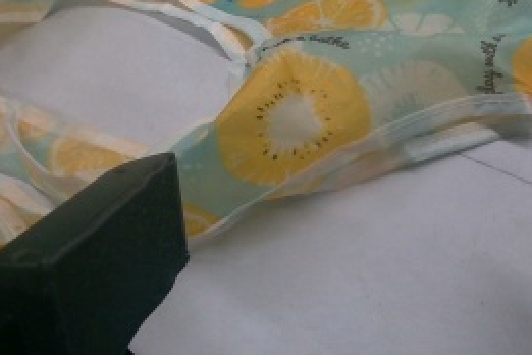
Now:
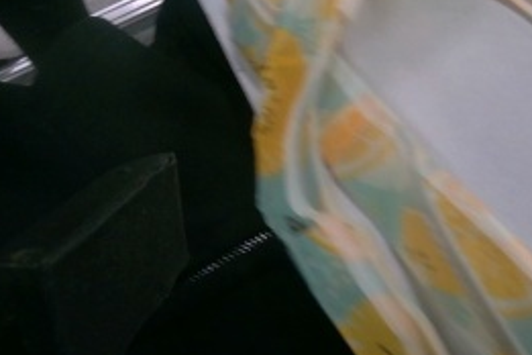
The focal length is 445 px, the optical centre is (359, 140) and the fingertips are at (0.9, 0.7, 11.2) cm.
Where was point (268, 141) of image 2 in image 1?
out of view
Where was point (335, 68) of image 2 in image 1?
out of view
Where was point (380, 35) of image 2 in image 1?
[22, 62]
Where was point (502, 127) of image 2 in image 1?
[112, 79]
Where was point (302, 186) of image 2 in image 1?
out of view
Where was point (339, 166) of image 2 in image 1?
out of view
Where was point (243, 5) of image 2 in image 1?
out of view
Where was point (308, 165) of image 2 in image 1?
out of view
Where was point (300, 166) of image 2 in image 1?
out of view
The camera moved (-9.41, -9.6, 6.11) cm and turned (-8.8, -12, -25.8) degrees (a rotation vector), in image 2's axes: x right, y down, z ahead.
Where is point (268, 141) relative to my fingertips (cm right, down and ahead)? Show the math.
Same point in image 1: out of view, so can't triangulate
Estimated depth ≈ 13.9 cm
Right of the camera = (x - centre x) · depth / focal length = (268 - 359) · 13.9 / 445 = -2.8 cm
Down from the camera = (y - centre y) · depth / focal length = (141 - 140) · 13.9 / 445 = 0.0 cm
From the fingertips = (right, down, depth) - fingertips = (-2.8, 0.0, 13.9) - (0.9, 0.7, 11.2) = (-3.7, -0.7, 2.7) cm
Between the fingers? no
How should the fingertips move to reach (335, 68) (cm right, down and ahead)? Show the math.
Same point in image 1: out of view, so can't triangulate
Estimated depth ≈ 17.2 cm
Right of the camera = (x - centre x) · depth / focal length = (335 - 359) · 17.2 / 445 = -0.9 cm
Down from the camera = (y - centre y) · depth / focal length = (68 - 140) · 17.2 / 445 = -2.8 cm
From the fingertips = (right, down, depth) - fingertips = (-0.9, -2.8, 17.2) - (0.9, 0.7, 11.2) = (-1.8, -3.5, 6.0) cm
Between the fingers? no
